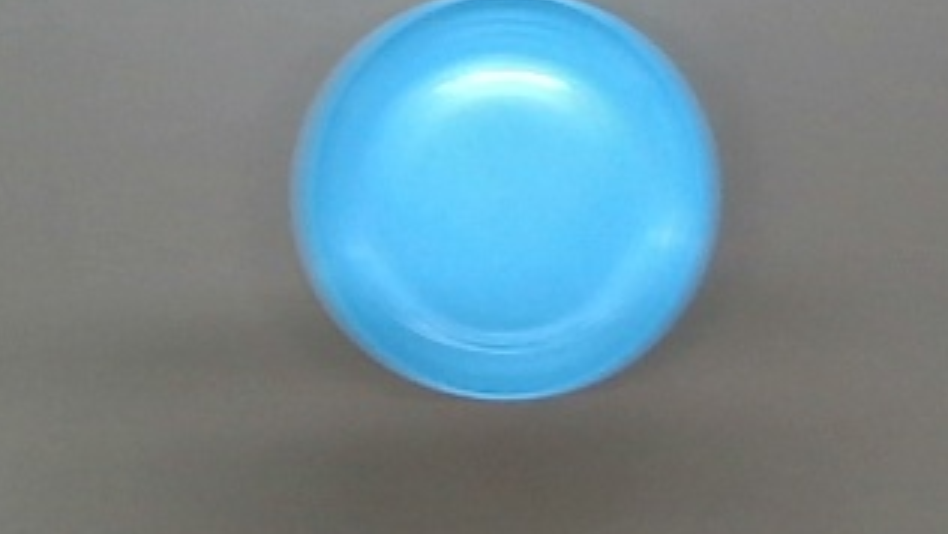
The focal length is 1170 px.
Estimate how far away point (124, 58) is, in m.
0.569
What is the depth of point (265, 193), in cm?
57.6
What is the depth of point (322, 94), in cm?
57.3
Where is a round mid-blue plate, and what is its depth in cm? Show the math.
Pixel: (508, 160)
Opposite edges: (295, 193), (718, 193)
Size in pixels = 718 - 295 = 423 px
True size: about 20.2 cm
Distance = focal length * true size / size in pixels = 1170 * 20.2 / 423 = 55.9 cm
